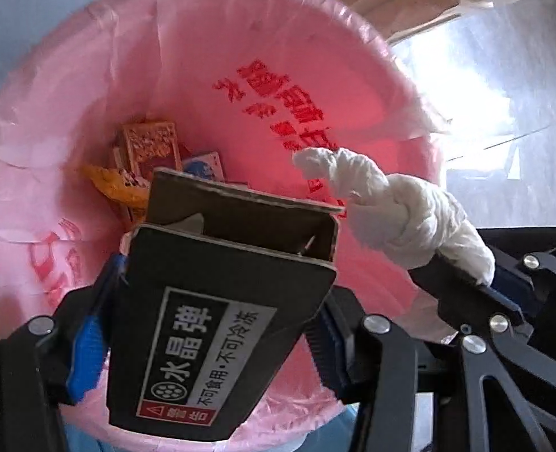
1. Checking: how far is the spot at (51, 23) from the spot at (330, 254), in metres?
0.421
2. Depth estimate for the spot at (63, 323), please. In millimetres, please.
74
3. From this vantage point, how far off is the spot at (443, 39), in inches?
23.4
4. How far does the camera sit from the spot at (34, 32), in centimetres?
28.9
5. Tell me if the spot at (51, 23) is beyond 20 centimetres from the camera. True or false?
true
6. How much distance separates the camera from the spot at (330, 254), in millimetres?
90
